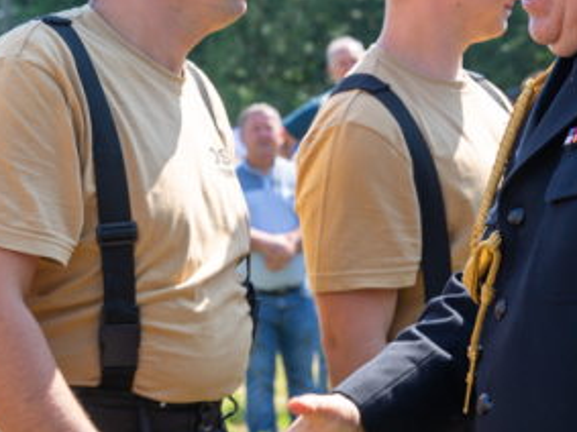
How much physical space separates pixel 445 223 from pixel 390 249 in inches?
6.4

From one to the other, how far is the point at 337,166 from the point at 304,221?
0.19m

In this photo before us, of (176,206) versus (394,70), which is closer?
(176,206)

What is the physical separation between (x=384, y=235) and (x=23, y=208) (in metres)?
0.90

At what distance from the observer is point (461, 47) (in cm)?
330

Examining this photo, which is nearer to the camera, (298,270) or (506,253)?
(506,253)

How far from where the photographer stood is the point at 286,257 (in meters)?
8.81

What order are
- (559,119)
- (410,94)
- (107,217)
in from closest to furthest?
(559,119), (107,217), (410,94)

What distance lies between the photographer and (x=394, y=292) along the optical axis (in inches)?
119

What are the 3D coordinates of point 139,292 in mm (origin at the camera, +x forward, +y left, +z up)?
(2614, 303, -155)

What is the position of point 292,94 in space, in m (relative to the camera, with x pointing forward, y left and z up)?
(24.83, -0.08, 2.36)

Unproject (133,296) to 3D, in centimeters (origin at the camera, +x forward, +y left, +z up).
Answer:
(259, 31, -16)

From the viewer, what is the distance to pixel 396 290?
301 cm

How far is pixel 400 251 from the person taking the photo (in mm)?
2962

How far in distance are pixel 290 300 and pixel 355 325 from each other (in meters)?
6.12

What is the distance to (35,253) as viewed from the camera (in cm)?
243

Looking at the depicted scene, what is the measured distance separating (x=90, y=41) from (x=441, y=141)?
884 mm

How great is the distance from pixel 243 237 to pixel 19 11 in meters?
29.6

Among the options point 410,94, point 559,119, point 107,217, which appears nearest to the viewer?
point 559,119

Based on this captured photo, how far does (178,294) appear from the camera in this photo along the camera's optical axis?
105 inches

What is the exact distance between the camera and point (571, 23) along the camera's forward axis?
2209mm

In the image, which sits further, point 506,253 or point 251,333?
point 251,333

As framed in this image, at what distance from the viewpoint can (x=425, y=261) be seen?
2999 mm
